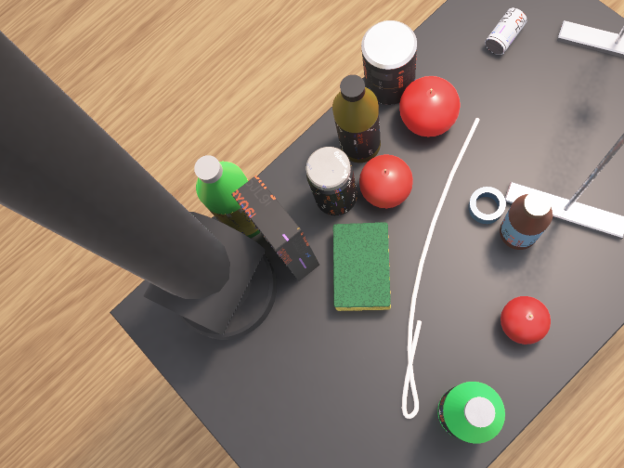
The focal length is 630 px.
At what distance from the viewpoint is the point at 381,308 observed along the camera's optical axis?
0.842 m

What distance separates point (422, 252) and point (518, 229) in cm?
13.7

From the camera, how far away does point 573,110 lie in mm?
895

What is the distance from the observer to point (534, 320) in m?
0.770

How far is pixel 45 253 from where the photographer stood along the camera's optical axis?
5.786 feet

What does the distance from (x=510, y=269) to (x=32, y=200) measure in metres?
0.634

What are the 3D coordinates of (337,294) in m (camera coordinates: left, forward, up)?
(-0.034, 0.834, -0.081)

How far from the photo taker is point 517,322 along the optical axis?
0.775 m

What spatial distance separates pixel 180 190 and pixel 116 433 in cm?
65.6

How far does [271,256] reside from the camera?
35.22 inches

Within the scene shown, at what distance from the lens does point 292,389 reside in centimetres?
84.1

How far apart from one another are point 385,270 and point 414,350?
111mm

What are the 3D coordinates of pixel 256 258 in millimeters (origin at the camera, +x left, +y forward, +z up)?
(68, 778, -30)

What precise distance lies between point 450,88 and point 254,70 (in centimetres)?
107.8

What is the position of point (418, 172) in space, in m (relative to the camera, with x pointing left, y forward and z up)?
(-0.152, 0.900, 0.088)

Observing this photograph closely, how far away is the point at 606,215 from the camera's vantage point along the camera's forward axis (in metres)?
0.836

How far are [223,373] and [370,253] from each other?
0.258 m

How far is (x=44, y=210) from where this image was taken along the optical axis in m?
0.415
